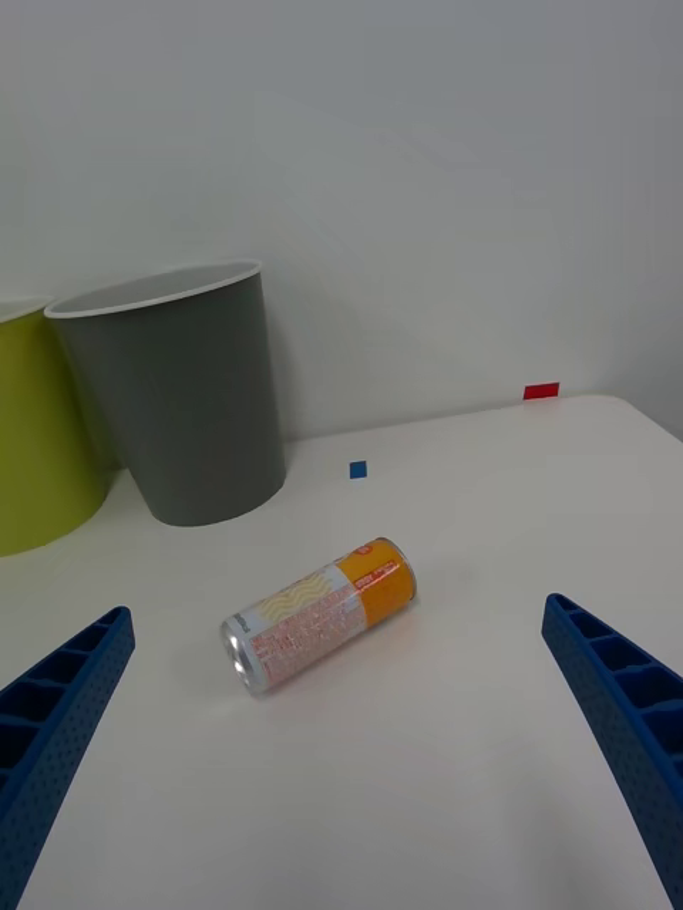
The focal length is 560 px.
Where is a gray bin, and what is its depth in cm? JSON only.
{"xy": [179, 400], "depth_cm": 49.9}
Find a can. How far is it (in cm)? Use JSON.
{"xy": [320, 616], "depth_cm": 36.5}
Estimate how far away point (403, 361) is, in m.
0.683
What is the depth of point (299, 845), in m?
0.280
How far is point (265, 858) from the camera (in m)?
0.277
